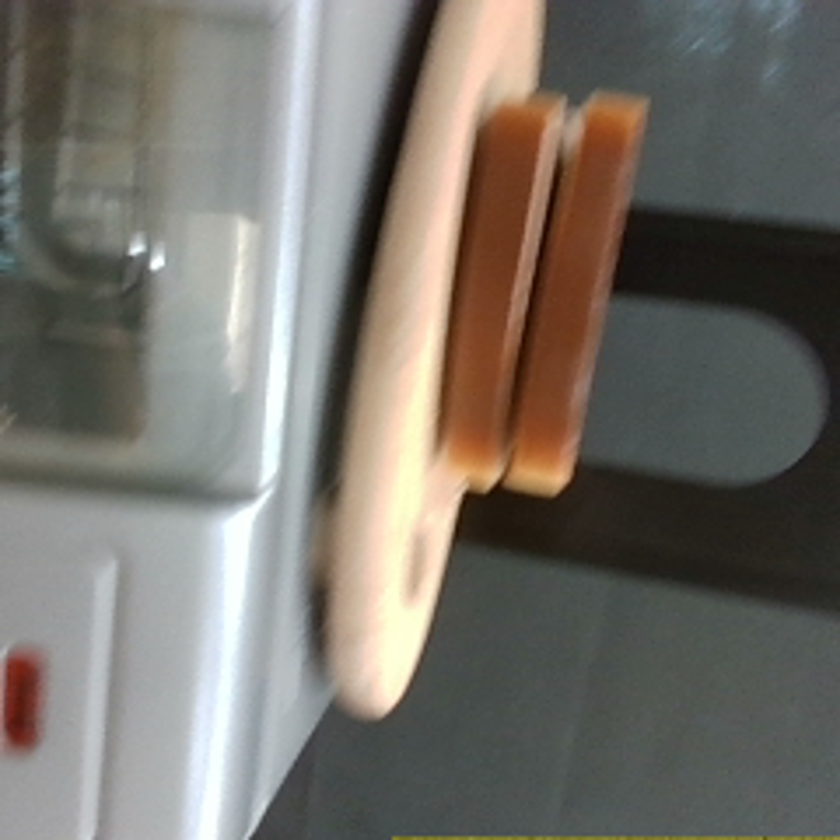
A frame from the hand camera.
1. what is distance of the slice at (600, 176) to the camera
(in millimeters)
216mm.
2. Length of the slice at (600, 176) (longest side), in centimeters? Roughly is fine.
8cm.
